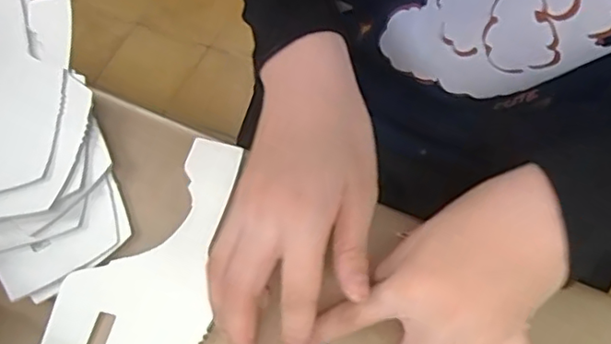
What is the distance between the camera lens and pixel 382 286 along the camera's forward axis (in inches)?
11.84

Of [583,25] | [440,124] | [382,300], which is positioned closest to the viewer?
[583,25]

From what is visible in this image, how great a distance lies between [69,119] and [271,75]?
5.86 inches

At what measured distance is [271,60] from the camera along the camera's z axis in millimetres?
323

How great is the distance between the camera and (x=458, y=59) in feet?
1.081

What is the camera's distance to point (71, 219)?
14.07 inches

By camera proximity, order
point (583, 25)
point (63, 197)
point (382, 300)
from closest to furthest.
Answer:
point (583, 25)
point (382, 300)
point (63, 197)

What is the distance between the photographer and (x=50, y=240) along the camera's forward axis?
0.351m

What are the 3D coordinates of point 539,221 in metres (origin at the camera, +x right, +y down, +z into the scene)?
(0.107, 0.024, 0.271)

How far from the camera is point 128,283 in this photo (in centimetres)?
34.1

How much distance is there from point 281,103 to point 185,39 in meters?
1.214

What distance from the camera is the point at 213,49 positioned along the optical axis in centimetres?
141.9

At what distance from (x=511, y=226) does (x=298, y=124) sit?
0.380ft

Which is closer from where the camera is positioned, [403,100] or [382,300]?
[382,300]

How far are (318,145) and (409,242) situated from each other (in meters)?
0.071

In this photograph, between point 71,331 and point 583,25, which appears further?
point 71,331

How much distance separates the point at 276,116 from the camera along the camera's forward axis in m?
0.317

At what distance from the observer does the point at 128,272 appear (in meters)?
0.344

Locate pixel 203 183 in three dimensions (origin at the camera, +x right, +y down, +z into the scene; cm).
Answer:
(-6.5, 0.8, 37.0)

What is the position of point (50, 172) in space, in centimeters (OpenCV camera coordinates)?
(-15.9, 0.1, 36.2)

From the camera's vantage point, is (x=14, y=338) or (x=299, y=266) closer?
(x=299, y=266)

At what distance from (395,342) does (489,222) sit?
0.287 feet

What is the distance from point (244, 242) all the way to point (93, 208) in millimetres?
122
